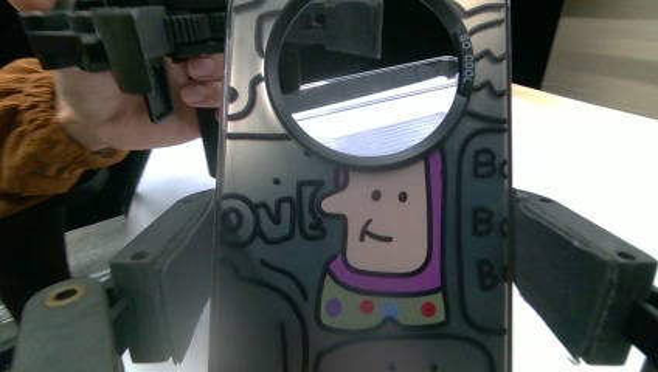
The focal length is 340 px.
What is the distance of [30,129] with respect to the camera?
21.9cm

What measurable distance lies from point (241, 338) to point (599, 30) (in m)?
1.699

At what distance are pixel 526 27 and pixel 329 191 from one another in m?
1.411

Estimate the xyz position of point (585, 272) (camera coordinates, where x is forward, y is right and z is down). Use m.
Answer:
(0.065, 0.050, 0.017)

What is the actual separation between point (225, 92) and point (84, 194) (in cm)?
41.1

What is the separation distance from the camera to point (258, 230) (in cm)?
7.8

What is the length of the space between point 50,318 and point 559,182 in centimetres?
34.1

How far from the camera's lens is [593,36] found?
4.223 ft

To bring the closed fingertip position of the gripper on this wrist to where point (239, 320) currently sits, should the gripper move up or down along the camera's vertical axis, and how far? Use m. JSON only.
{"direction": "down", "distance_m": 0.025}

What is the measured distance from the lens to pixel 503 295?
75mm

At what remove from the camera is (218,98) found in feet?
0.619

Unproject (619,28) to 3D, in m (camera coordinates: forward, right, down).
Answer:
(1.208, 1.049, -0.566)

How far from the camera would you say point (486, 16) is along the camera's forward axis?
0.262ft

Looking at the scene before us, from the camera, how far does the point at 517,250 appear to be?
0.080 m

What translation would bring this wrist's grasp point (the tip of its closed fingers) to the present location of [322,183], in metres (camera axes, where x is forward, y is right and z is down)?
(-0.036, -0.010, -0.007)

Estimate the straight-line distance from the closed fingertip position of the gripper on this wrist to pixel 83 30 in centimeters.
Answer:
11.5

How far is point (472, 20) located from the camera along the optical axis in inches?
3.14

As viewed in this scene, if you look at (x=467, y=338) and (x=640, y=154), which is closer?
(x=467, y=338)

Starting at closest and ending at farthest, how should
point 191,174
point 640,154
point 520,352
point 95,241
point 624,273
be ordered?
point 624,273, point 520,352, point 640,154, point 191,174, point 95,241

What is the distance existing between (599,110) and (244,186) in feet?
1.695

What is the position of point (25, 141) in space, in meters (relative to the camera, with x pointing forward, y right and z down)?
(0.222, -0.200, -0.029)

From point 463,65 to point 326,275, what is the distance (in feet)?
0.190

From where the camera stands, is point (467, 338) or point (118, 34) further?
point (118, 34)

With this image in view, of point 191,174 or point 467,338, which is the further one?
point 191,174

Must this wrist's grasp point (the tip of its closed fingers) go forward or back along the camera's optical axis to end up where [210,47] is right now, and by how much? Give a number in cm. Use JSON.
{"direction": "forward", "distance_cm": 5.7}

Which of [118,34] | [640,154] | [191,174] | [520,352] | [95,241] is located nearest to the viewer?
[118,34]

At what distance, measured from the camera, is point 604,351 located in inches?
2.58
